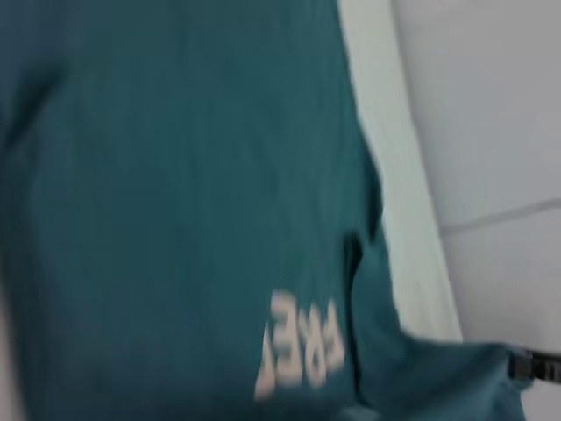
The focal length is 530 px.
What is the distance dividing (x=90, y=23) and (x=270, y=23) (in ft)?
0.706

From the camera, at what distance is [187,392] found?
0.255 meters

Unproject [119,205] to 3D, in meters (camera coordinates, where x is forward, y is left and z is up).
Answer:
(0.240, 0.069, 0.004)

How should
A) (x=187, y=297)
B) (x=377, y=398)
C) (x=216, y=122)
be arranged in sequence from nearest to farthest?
(x=187, y=297) < (x=216, y=122) < (x=377, y=398)

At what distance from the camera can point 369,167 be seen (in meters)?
0.582

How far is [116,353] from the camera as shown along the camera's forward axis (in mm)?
221

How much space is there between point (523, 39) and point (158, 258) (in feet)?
2.934

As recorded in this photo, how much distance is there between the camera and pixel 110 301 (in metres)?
0.223

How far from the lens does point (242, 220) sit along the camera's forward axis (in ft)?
1.095

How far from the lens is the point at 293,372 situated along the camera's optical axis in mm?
348

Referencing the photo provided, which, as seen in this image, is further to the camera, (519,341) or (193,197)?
(519,341)

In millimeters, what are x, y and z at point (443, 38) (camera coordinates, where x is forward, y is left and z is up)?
(1005, -314, 329)

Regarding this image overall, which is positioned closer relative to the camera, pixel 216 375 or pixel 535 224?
pixel 216 375

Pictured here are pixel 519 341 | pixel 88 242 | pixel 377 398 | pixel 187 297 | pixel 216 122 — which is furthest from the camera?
pixel 519 341

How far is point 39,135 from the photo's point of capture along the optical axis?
0.210 metres

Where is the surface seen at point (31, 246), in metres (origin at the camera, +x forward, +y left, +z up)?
(0.198, 0.089, -0.012)

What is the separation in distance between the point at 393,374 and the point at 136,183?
1.010ft

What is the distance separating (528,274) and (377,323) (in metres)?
0.530

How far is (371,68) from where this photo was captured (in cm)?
72.8

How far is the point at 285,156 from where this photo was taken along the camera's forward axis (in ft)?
1.340

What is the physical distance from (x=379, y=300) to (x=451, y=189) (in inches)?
21.80

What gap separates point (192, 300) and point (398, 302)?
1.227ft
